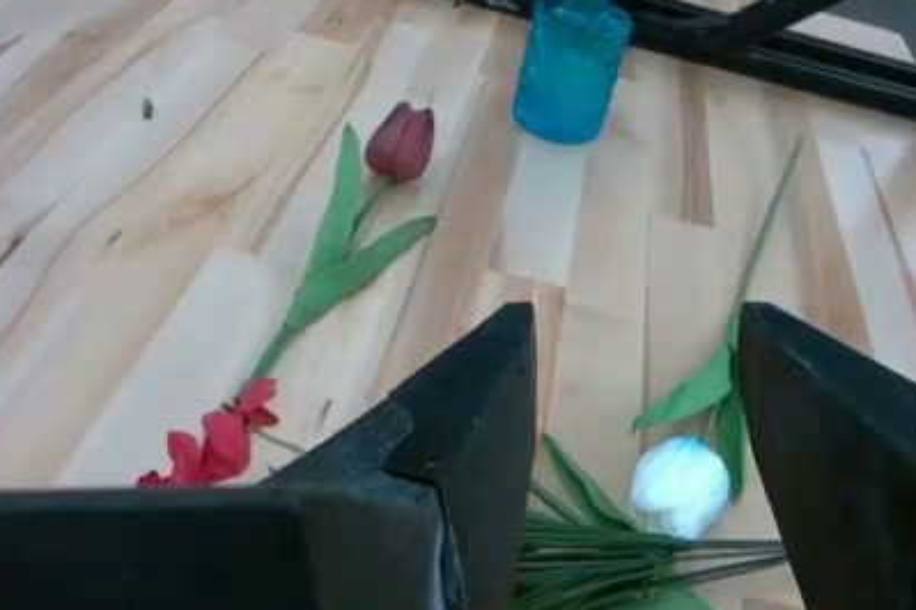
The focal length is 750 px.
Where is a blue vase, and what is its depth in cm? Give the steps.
Position in the image: (579, 24)
Opposite edges: (529, 43), (620, 64)
Size in pixels = √((620 - 529)² + (64 - 43)²) = 93 px
True size ≈ 6.1 cm
Distance = focal length × true size / size in pixels = 750 × 6.1 / 93 = 49.2 cm
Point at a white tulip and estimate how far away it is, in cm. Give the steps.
Position in the image: (682, 482)
Opposite edges: (673, 534), (689, 439)
Size in pixels = √((689 - 673)² + (534 - 439)²) = 96 px
True size ≈ 4.0 cm
Distance = focal length × true size / size in pixels = 750 × 4.0 / 96 = 31.2 cm
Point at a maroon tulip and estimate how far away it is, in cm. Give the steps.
Position in the image: (396, 154)
Opposite edges: (385, 178), (419, 110)
Size in pixels = √((419 - 385)² + (178 - 110)²) = 76 px
True size ≈ 4.2 cm
Distance = focal length × true size / size in pixels = 750 × 4.2 / 76 = 41.4 cm
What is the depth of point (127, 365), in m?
0.308
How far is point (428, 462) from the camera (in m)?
0.062
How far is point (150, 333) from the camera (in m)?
0.322
